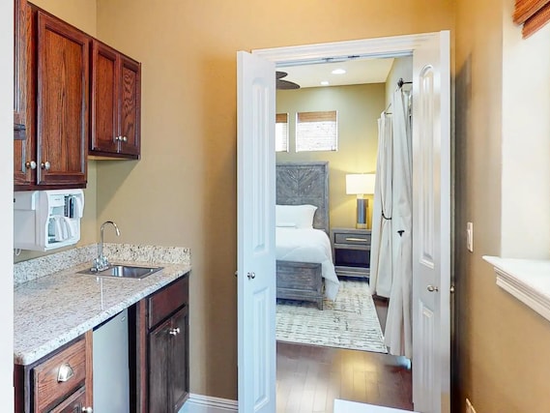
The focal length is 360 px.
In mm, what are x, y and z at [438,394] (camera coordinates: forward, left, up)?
(1845, -826, -949)

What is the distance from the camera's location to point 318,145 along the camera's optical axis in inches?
237

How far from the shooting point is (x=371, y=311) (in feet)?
13.5

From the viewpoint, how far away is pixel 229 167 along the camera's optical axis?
2.27 metres

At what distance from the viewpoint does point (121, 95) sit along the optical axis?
218 centimetres

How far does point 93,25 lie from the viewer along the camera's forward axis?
241 centimetres

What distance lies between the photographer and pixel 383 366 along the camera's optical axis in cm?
289

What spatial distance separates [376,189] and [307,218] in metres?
1.61

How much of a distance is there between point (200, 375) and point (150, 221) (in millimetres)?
1048

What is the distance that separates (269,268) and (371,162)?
4088 millimetres

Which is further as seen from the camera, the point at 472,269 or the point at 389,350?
the point at 389,350

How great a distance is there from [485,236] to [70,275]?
7.09 ft

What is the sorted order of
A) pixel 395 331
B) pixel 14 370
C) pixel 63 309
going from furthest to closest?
1. pixel 395 331
2. pixel 63 309
3. pixel 14 370

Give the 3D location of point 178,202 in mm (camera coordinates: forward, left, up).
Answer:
(2348, 628, 25)

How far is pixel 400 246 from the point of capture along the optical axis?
297 cm

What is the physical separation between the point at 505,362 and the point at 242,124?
1534mm

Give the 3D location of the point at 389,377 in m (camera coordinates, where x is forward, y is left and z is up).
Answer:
(2.73, -0.85, -1.28)

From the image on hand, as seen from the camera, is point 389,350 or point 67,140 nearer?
point 67,140

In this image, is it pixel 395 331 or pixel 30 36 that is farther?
pixel 395 331

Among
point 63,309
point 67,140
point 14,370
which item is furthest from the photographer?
point 67,140

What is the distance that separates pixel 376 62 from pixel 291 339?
11.4ft

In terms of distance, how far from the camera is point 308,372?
2777 mm

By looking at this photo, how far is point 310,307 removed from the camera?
4.20m
